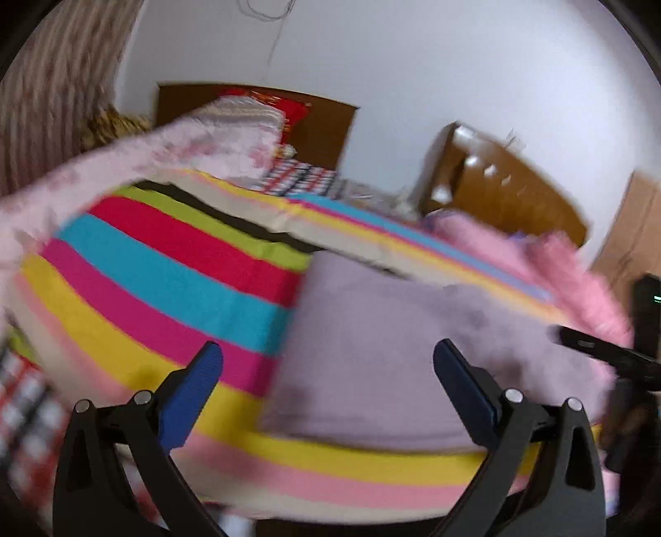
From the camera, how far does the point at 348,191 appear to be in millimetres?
1426

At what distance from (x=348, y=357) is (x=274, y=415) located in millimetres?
83

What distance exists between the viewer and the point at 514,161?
4.445 ft

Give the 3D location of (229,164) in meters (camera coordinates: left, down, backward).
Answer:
(0.405, -0.441, -0.926)

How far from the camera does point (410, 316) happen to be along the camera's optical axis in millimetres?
275

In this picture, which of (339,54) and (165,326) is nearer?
(165,326)

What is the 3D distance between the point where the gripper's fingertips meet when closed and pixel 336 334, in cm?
10.2

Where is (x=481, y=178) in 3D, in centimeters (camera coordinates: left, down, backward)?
(-100.6, -62.5, -139.6)

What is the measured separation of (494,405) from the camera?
0.060 meters

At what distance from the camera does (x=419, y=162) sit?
1.550 metres

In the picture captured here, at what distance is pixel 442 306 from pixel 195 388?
294 millimetres

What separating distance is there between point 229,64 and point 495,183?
78.27 inches

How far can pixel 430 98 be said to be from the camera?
1.287 meters

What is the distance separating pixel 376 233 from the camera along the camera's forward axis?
1.713ft

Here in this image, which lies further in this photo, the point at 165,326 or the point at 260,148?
the point at 260,148

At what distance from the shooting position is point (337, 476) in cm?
15.0

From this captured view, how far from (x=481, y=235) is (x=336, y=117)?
1.126m

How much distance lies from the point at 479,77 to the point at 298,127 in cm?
132.3

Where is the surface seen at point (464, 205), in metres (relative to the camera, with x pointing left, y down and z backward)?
(-0.900, -0.443, -1.492)

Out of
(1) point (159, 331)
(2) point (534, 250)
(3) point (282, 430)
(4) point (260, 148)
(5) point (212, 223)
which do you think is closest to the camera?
(3) point (282, 430)

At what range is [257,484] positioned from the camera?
129mm

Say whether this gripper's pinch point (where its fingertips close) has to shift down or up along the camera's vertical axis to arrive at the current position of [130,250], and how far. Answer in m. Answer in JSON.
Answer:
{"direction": "up", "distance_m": 0.063}

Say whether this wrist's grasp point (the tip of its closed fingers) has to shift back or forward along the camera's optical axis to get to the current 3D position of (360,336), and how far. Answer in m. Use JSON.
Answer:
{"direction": "forward", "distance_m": 0.104}

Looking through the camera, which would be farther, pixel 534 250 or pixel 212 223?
pixel 534 250

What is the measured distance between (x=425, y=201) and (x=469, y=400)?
5.639ft

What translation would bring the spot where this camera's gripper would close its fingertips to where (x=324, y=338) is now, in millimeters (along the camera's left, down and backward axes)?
(4, 24, -94)

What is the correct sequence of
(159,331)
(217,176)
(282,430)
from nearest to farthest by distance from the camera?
(282,430) < (159,331) < (217,176)
